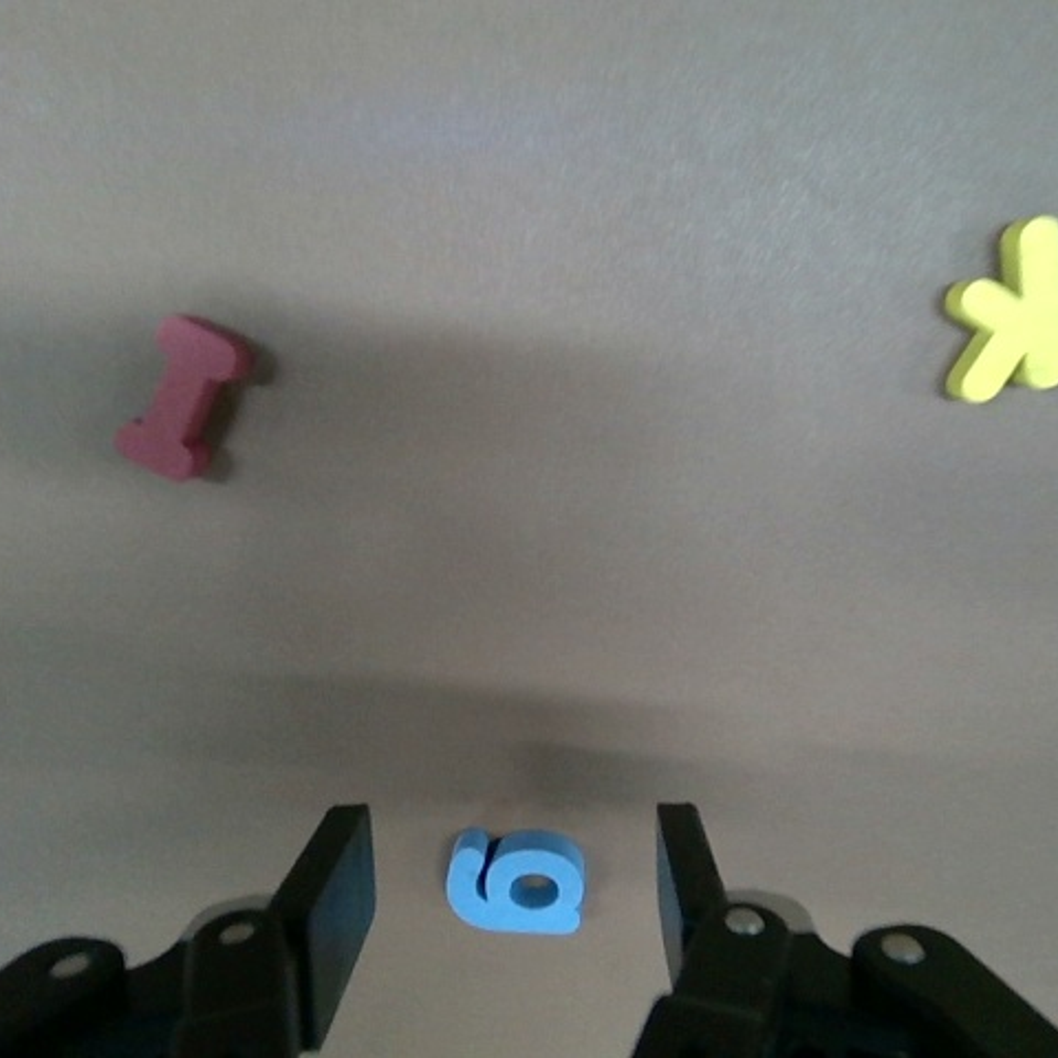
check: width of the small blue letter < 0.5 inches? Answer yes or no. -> No.
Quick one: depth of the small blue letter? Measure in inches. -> 8.0 inches.
